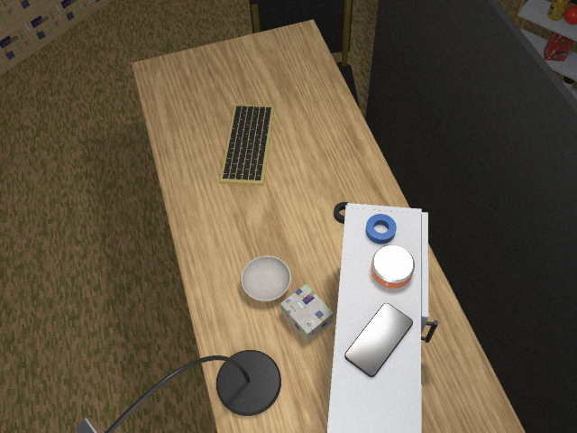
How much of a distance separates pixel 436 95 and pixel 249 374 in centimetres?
106.0

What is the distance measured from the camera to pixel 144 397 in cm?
96.0

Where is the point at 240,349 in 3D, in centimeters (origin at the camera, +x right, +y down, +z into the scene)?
(-11.8, 32.6, 139.1)

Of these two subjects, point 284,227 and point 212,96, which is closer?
point 284,227

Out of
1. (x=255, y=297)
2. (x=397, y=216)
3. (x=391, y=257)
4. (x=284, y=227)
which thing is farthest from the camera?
(x=284, y=227)

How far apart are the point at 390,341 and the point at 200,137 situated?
3.133 feet

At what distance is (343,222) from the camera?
1.57 meters

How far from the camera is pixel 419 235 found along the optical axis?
3.952 ft

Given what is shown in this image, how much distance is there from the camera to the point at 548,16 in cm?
252.8

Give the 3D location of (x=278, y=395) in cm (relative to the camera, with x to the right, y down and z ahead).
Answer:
(-2.4, 41.5, 131.8)

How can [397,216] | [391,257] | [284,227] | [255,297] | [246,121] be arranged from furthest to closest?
[246,121] → [284,227] → [255,297] → [397,216] → [391,257]

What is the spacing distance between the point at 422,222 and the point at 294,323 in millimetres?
403

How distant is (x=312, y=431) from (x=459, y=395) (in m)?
0.35

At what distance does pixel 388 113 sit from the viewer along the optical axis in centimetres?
229.3

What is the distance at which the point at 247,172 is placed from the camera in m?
1.66

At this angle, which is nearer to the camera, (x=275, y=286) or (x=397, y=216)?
(x=397, y=216)

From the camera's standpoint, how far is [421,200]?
7.220ft

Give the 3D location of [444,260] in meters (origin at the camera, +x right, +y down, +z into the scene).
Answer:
(0.588, 0.164, 2.135)

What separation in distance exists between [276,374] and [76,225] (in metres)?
1.75

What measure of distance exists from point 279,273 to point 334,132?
1.683 ft

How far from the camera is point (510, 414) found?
1.29 metres

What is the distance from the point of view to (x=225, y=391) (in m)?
1.32
